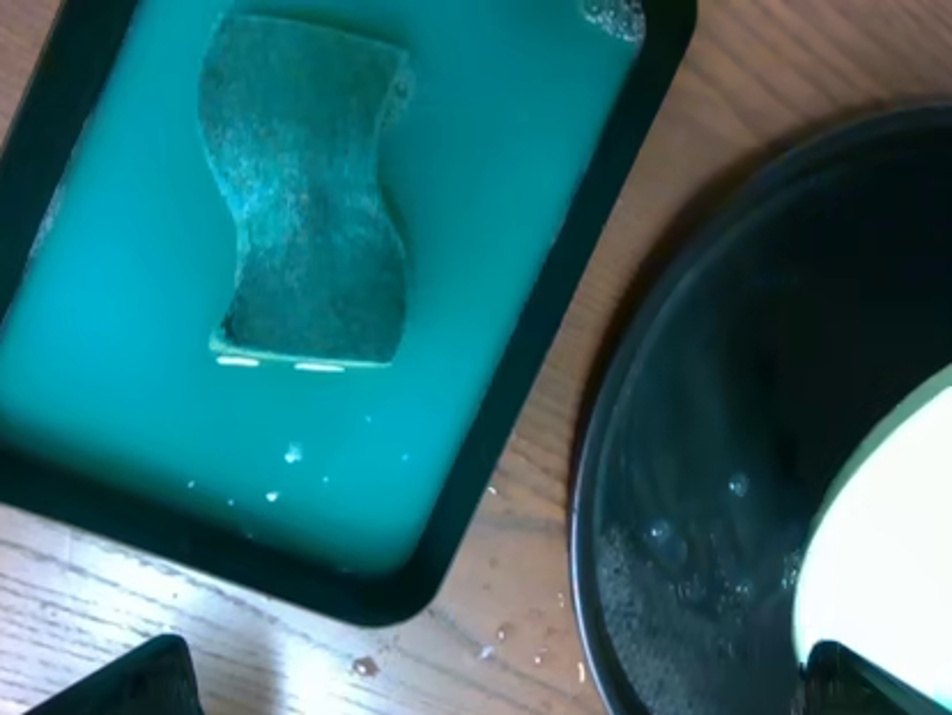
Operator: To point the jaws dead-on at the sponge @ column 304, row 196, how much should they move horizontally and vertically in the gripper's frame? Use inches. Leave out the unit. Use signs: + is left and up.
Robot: (2.6, 1.1)
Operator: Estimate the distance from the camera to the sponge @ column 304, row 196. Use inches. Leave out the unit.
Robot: 10.1
